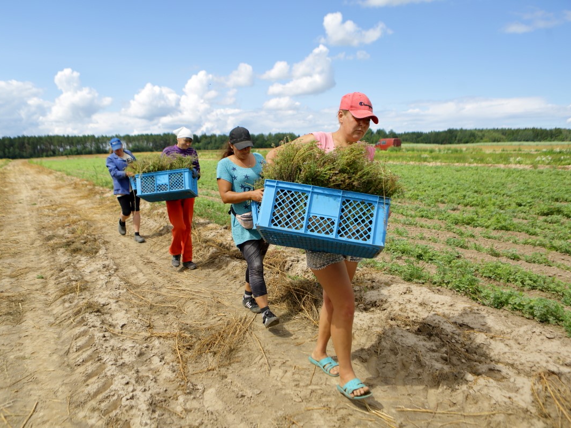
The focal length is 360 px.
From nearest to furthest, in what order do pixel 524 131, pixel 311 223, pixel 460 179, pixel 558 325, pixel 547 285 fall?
pixel 311 223, pixel 558 325, pixel 547 285, pixel 460 179, pixel 524 131

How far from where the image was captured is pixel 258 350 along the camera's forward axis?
362 cm

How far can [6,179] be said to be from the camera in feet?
89.1

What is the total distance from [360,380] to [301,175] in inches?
76.5

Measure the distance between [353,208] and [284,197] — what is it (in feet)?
1.55

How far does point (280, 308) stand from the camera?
4.56m

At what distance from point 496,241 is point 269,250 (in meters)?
4.66

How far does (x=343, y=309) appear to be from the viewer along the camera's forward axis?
2773 millimetres

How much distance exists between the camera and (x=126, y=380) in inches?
118

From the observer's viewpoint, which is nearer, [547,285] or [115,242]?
[547,285]

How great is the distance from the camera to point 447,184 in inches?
578

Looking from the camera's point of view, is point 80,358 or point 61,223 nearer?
point 80,358

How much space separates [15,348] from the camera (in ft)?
11.6

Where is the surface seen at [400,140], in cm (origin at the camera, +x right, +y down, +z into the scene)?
(1943, -1240, 6060)

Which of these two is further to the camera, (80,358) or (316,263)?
(80,358)

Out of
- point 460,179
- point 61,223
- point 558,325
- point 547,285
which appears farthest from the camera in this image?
point 460,179

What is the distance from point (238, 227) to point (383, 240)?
200 cm

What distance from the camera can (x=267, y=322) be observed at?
12.5 feet

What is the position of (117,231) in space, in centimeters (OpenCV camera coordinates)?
(-409, 44, 864)

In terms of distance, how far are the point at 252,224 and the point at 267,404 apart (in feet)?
5.67

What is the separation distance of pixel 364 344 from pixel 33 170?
156 feet

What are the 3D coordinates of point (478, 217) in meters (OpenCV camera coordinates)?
(4.84, 0.09, 8.99)

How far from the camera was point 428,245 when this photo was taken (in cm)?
686
